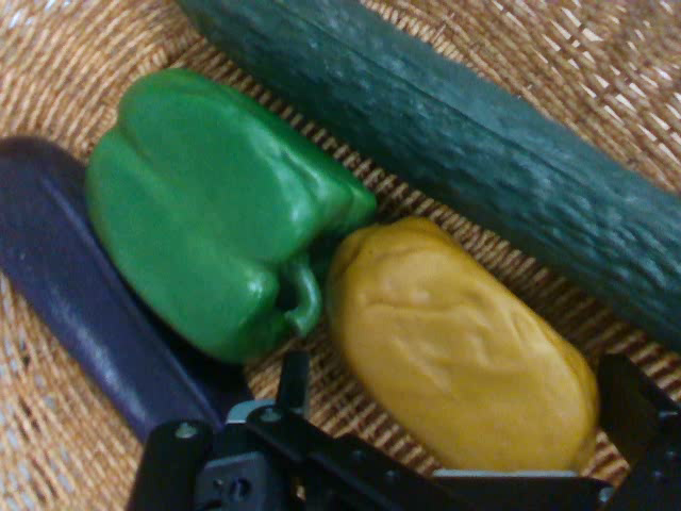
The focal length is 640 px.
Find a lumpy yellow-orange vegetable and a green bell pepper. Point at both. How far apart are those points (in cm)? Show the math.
Lumpy yellow-orange vegetable: pixel (459, 341), depth: about 16.5 cm
Green bell pepper: pixel (213, 208), depth: about 18.2 cm
Offset across the image: about 7.5 cm
Depth offset = 18.2 - 16.5 = 1.7 cm
Distance = sqrt(offset across the image^2 + depth offset^2) = sqrt(7.5^2 + 1.7^2) = 7.7 cm
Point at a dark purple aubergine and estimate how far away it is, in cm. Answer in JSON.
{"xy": [76, 289], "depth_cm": 20.3}
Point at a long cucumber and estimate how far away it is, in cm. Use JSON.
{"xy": [479, 138], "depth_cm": 17.5}
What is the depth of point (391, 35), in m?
0.188
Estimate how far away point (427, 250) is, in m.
0.175
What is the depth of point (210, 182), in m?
0.181
